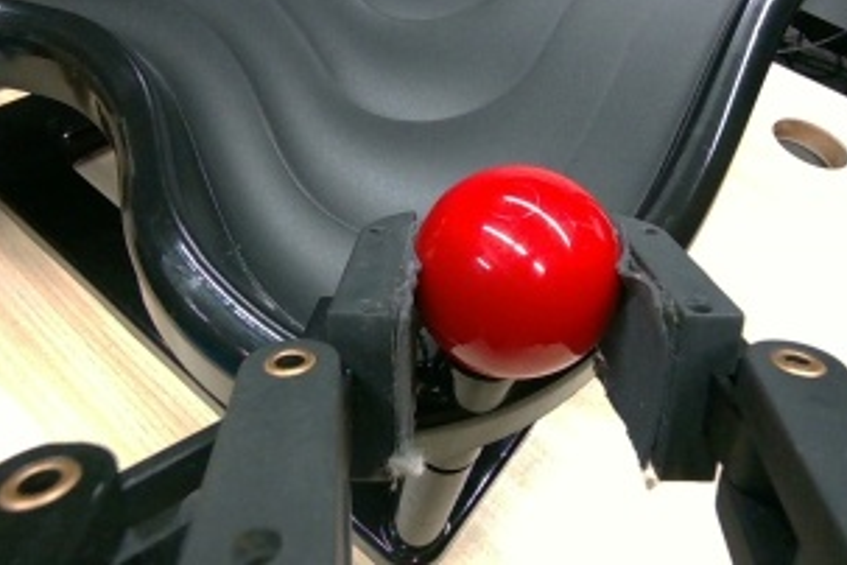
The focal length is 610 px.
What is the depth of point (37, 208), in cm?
25.1
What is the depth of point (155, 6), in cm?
16.8
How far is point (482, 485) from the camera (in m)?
0.204
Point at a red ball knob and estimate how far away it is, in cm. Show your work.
Position in the image: (521, 272)
Endpoints: (519, 166), (519, 378)
Span in the image = 378 - 166 = 212 px
True span ≈ 3.1 cm
Distance from the camera = focal length · true span / span in the image = 610 · 3.1 / 212 = 8.9 cm
